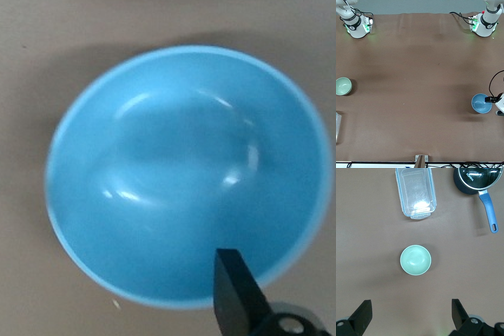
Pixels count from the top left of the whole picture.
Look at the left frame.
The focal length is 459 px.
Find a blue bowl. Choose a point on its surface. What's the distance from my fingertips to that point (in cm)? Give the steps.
Where the fingertips would meet: pixel (79, 275), depth ~ 16.4 cm
Blue bowl: pixel (189, 169), depth ~ 25.0 cm
Forward = object depth - fingertip depth = 25.0 - 16.4 = 8.6 cm
Right of the fingertips ~ 5.4 cm
Down from the fingertips ~ -2.6 cm
Straight-line distance = sqrt(forward**2 + right**2 + down**2) = sqrt(8.6**2 + 5.4**2 + (-2.6)**2) = 10.5 cm
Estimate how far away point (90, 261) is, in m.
0.223
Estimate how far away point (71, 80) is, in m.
0.247
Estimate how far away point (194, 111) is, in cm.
24.4
